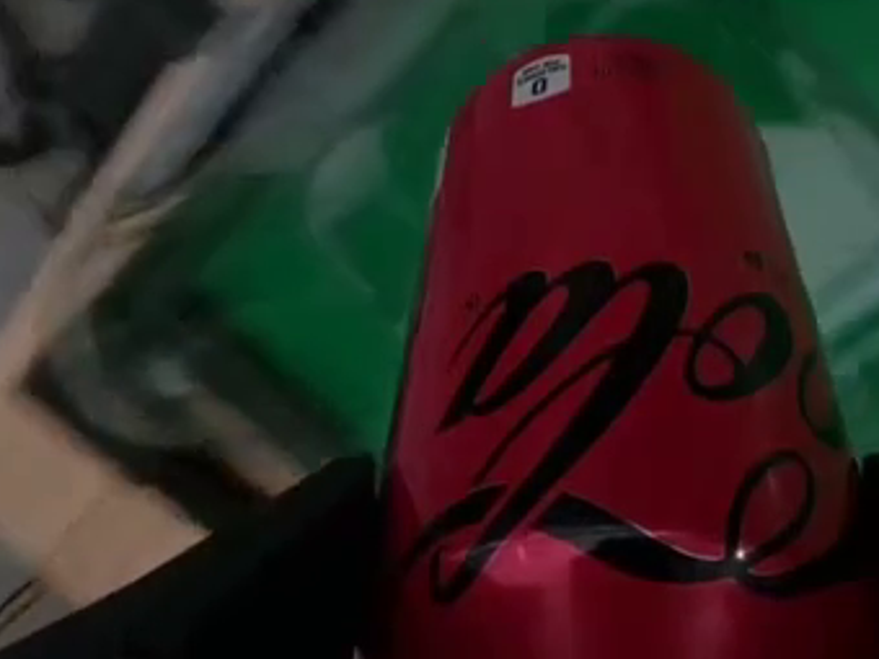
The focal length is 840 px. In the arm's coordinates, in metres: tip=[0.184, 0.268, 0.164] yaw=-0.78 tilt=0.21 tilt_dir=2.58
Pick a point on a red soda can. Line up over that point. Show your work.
Red soda can: at (603, 396)
Where the gripper would land: (611, 497)
Error right in the picture ≈ 0.001 m
Error up in the picture ≈ 0.023 m
Picture right, in the arm's axes = (cos(yaw), sin(yaw)) = (cos(-0.78), sin(-0.78)) = (0.711, -0.703)
Picture up, in the arm's axes = (-sin(yaw), cos(yaw)) = (0.703, 0.711)
Move = error right * picture right + error up * picture up = 0.001 * (0.711, -0.703) + 0.023 * (0.703, 0.711) = (0.017, 0.016) m
Goal = tip + move = (0.184, 0.268) + (0.017, 0.016) = (0.201, 0.284) m
Length of the move = sqrt(0.017^2 + 0.016^2) = 0.023 m
Lined up already (within 0.02 m)? 0.023 >= 0.02, so no
